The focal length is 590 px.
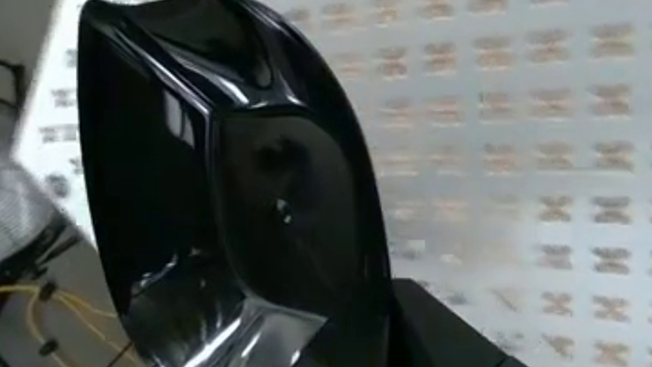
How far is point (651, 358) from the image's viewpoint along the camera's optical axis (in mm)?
120

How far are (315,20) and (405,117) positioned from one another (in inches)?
1.22

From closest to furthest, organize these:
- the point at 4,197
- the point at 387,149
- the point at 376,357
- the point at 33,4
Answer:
the point at 376,357, the point at 387,149, the point at 4,197, the point at 33,4

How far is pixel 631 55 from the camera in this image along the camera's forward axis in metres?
0.108

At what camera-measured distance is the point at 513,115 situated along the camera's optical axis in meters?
0.122

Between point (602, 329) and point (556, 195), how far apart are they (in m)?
0.032

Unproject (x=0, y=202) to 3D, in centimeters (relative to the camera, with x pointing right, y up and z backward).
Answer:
(-81.2, -4.9, -148.1)

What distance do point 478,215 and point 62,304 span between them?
2.082 meters

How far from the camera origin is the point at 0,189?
149.6 centimetres

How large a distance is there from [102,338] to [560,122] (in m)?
2.022

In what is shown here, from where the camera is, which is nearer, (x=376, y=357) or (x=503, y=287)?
(x=376, y=357)

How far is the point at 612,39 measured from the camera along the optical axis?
0.109m

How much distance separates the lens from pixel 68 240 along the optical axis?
5.378 feet

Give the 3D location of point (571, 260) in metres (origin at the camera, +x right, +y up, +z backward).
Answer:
(0.053, -0.017, -0.124)

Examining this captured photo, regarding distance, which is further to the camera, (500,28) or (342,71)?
(342,71)

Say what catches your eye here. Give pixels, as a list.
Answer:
- glossy black plate (240, 204)

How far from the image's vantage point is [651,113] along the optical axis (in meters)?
0.109

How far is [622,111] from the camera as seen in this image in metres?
0.111
